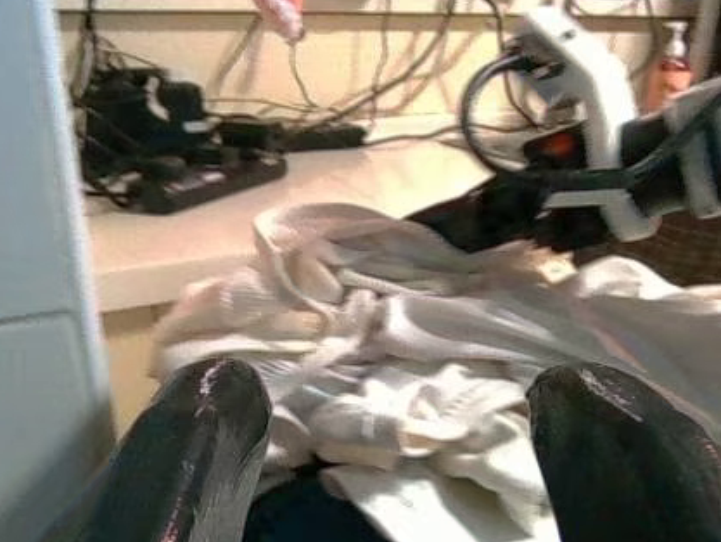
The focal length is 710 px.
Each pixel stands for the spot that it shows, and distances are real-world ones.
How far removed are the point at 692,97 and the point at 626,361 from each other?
0.411 feet

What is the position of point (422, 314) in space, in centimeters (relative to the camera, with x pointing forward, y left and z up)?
(30.2, -2.6, -1.9)

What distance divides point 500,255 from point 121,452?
297 mm

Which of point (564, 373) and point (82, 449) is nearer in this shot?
point (564, 373)

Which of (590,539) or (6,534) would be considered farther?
(6,534)

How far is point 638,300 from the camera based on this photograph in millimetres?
322

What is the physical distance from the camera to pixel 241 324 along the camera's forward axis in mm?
303

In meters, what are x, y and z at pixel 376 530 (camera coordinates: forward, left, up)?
(0.239, -0.005, -0.090)

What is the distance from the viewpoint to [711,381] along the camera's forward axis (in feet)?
1.017

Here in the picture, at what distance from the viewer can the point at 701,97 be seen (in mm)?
330

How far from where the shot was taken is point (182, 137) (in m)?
0.902

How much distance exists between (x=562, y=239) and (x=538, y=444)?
0.264 metres

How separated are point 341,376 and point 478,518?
0.247ft

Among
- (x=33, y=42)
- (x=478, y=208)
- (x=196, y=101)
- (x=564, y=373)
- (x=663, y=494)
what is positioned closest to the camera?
(x=663, y=494)

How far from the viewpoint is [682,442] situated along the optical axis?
0.071m

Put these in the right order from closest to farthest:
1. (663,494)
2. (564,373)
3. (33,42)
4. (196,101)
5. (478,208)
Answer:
(663,494) → (564,373) → (33,42) → (478,208) → (196,101)

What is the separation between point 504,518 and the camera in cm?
24.1

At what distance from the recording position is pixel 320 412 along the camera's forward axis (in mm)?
260

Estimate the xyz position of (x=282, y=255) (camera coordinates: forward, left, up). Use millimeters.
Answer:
(324, 36, 7)

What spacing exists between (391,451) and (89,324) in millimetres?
148

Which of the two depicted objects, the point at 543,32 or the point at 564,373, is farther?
the point at 543,32

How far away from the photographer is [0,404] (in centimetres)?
29.1

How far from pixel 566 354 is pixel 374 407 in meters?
0.096
